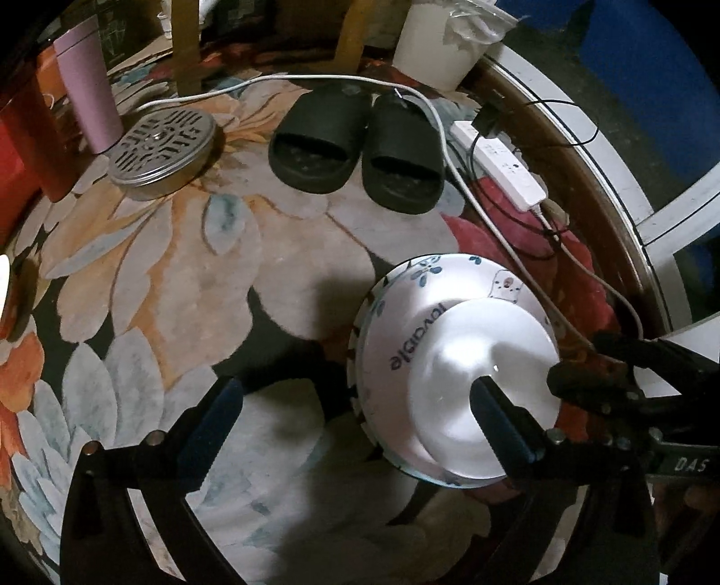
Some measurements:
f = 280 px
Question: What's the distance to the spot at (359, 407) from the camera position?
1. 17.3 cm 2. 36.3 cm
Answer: 1

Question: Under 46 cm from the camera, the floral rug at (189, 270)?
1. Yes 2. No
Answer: 1

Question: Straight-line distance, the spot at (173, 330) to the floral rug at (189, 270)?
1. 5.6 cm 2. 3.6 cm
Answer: 1

